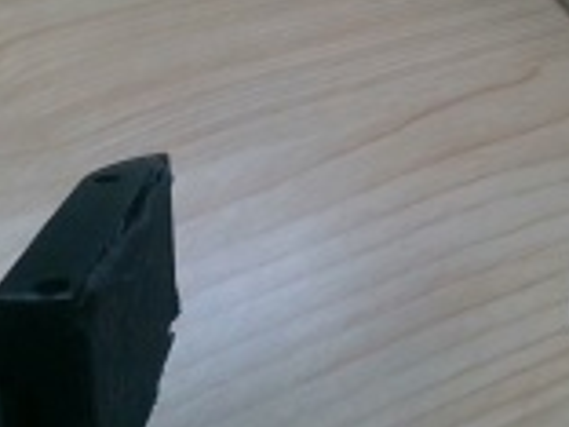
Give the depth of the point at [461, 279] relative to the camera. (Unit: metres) 0.176m
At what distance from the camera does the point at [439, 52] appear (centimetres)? 21.4cm
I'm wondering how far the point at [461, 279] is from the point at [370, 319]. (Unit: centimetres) 2.4cm
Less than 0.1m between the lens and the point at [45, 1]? No
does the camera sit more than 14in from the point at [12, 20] No
